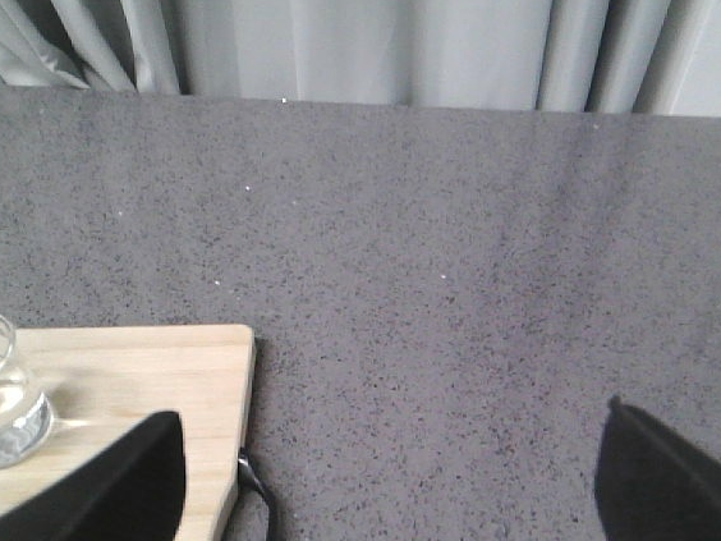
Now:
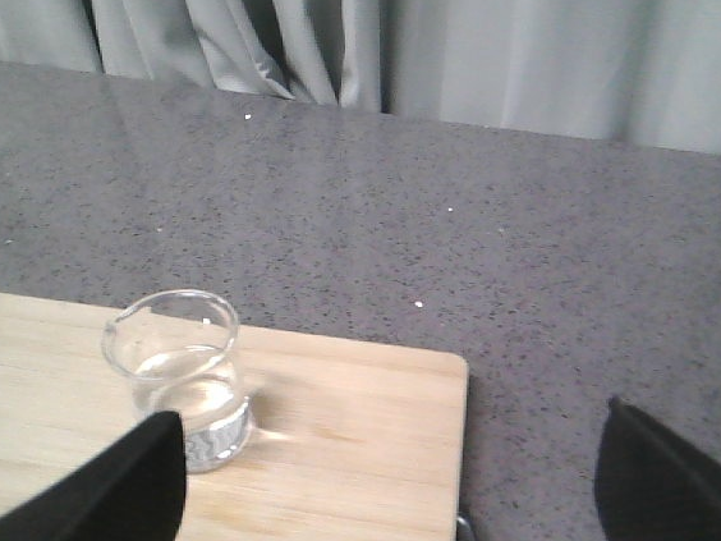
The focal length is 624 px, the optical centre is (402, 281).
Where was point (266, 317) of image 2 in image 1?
[69, 317]
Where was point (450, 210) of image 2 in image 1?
[248, 188]
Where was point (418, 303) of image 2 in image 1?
[216, 282]
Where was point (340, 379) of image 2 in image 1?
[136, 363]
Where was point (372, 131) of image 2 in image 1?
[171, 114]
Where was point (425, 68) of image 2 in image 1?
[216, 47]
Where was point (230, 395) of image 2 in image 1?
[21, 395]
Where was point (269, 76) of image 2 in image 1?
[57, 67]
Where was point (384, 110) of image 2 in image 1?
[183, 91]
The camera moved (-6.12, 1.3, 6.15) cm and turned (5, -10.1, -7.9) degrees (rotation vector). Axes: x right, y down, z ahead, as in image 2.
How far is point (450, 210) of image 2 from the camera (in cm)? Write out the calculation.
Match in image 1: (248, 188)
Lens distortion: small
Corrected for the turn = (248, 188) rotated by (-5, 10.1, 7.9) degrees = (372, 233)
Disparity in x = 372 − 450 = -78 px
Pixels from centre = 372 − 402 = -30 px
Depth = (focal length × move right − pixels from centre × move ahead) ÷ disparity = (624 × (-6.12) − (-30) × 6.15) ÷ (-78) = (-3818.88 − (-184.5)) ÷ (-78) = -3634.38 ÷ (-78) = 46.6 cm
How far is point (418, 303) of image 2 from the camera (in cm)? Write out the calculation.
Match in image 1: (216, 282)
Lens distortion: small
Corrected for the turn = (216, 282) rotated by (-5, 10.1, 7.9) degrees = (328, 318)
Disparity in x = 328 − 418 = -90 px
Pixels from centre = 328 − 402 = -74 px
Depth = (focal length × move right − pixels from centre × move ahead) ÷ disparity = (624 × (-6.12) − (-74) × 6.15) ÷ (-90) = (-3818.88 − (-455.1)) ÷ (-90) = -3363.78 ÷ (-90) = 37.4 cm
